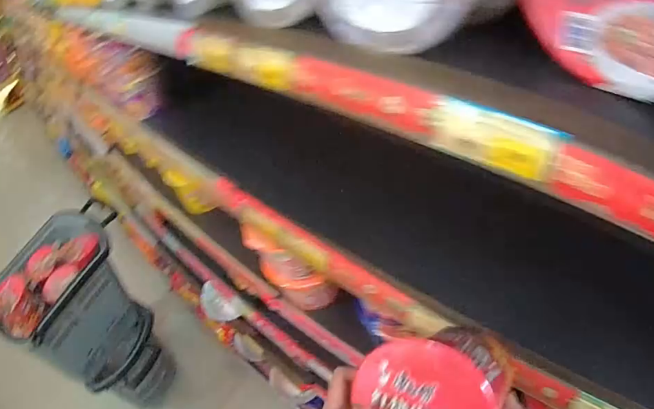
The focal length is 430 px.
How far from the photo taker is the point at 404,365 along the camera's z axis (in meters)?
0.322

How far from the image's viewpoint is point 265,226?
62.9cm

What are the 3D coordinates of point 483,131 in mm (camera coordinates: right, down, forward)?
(106, -50, 274)

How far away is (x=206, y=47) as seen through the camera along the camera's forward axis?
453mm

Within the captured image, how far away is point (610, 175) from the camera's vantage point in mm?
219

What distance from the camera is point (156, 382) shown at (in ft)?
4.538

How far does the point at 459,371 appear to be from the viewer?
29.1cm

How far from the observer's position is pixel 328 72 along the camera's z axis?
1.144 feet

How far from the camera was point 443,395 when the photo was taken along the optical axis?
0.981ft

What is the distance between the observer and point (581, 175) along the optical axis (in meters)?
0.231

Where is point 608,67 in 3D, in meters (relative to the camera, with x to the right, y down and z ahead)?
(0.217, -0.109, 0.265)
